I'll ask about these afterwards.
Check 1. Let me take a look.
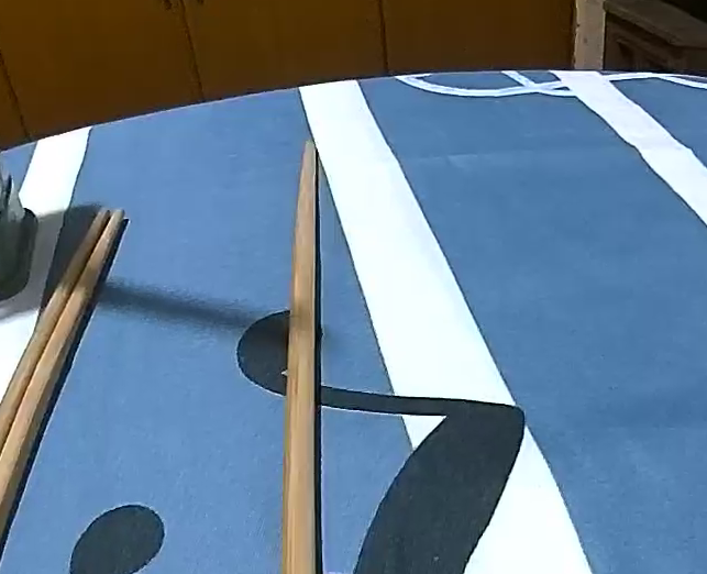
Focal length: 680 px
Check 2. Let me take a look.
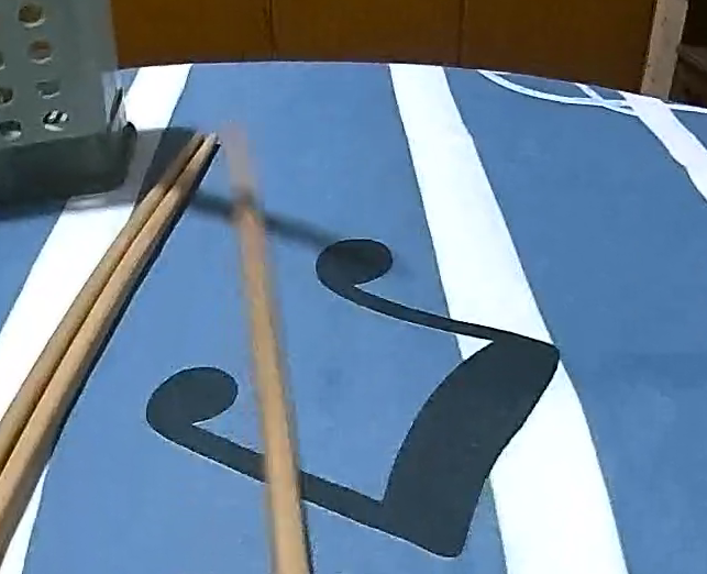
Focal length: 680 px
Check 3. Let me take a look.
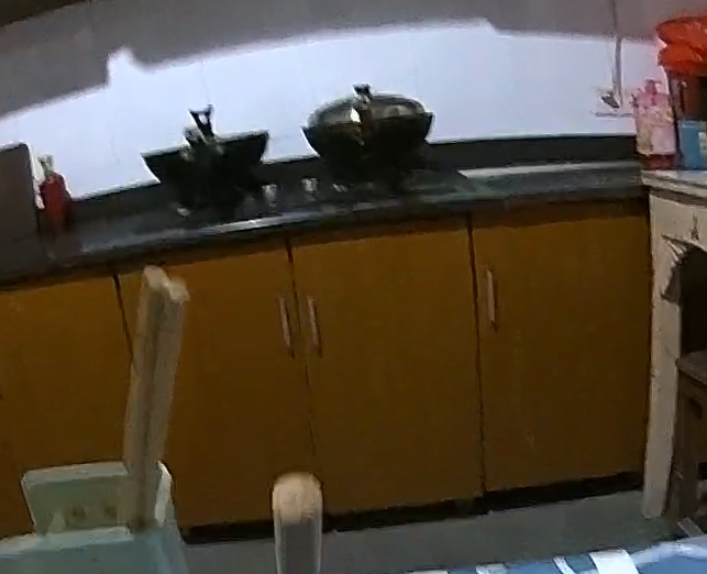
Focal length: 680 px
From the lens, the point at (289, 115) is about 75.4 inches away.
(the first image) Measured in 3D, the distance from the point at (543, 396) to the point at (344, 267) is 3.0 inches.
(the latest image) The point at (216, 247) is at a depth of 55.8 inches.
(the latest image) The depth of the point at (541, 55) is 74.7 inches.
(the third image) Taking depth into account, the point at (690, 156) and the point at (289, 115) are 45.5 inches apart.
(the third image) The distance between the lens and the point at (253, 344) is 57.5 inches.
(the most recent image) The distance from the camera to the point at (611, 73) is 75.1 inches.
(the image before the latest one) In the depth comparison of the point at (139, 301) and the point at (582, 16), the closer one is the point at (139, 301).
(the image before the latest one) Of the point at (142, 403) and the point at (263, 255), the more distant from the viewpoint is the point at (263, 255).
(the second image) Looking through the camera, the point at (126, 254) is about 8.2 inches away.
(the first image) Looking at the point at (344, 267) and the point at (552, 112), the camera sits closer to the point at (344, 267).
